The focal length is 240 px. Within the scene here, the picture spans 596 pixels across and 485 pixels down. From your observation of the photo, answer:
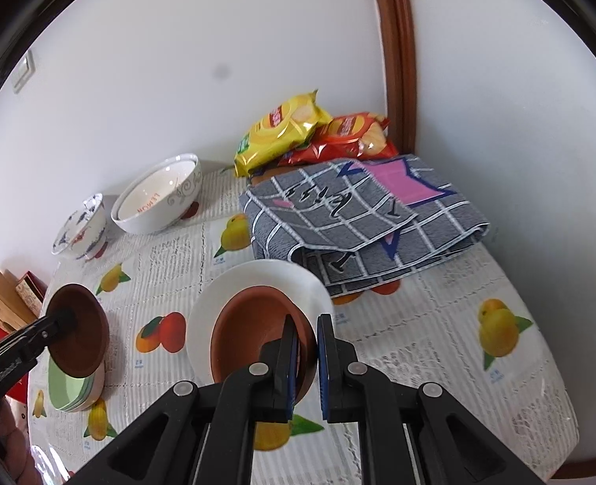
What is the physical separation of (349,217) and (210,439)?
257mm

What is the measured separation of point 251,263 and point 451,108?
446mm

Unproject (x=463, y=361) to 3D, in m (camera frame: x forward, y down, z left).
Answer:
(0.166, 0.107, -0.152)

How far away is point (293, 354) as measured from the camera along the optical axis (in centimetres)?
8.7

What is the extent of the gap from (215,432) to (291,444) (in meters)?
0.159

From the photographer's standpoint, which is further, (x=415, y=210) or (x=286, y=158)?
(x=286, y=158)

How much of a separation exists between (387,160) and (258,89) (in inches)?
11.69

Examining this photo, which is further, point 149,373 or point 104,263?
point 104,263

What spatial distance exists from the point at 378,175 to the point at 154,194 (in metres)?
0.436

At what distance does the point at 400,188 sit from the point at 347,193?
0.221 ft

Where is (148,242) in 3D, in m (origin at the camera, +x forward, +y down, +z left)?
(0.373, -0.004, 0.265)

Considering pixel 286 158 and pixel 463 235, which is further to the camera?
pixel 286 158

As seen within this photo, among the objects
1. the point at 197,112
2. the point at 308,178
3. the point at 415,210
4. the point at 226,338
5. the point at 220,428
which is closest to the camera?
the point at 220,428

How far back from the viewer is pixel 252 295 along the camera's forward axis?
0.417 ft

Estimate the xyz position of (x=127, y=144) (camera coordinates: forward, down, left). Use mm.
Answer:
(405, -222, 375)

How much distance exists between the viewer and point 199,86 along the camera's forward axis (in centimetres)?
38.1

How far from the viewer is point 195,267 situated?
31.0cm

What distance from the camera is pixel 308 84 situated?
17.01 inches

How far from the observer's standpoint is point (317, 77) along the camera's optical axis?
0.424 meters

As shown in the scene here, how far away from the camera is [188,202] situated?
0.370 m

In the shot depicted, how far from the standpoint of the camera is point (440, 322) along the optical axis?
19.8 cm

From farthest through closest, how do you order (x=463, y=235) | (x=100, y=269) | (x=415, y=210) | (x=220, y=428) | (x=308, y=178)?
(x=100, y=269) > (x=308, y=178) > (x=415, y=210) > (x=463, y=235) > (x=220, y=428)

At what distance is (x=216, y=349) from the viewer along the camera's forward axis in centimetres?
11.9
